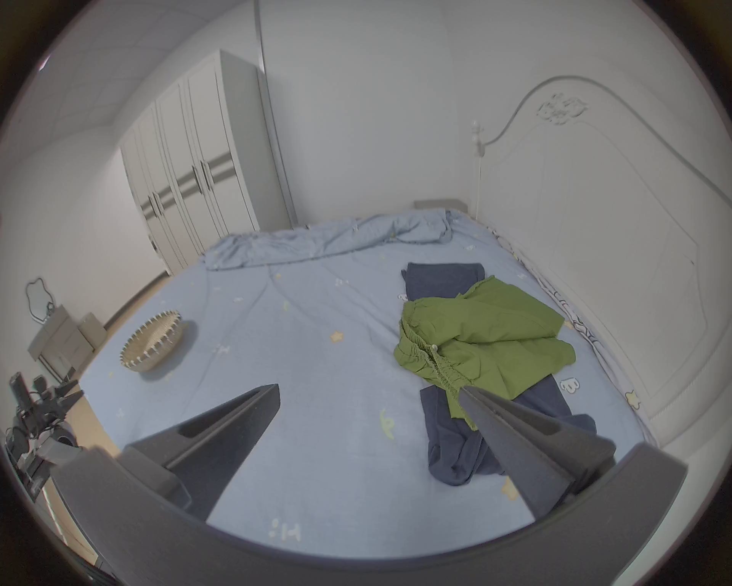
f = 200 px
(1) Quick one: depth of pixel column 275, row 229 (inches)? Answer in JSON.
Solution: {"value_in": 62.4}
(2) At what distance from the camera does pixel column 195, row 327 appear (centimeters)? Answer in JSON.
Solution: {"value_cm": 55.3}
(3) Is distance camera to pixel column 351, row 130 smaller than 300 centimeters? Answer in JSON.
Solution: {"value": true}
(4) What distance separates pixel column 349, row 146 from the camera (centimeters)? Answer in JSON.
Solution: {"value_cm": 141.6}
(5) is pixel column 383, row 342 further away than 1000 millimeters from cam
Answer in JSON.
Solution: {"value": false}
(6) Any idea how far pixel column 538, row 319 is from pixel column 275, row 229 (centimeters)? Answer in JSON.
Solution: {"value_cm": 180.3}
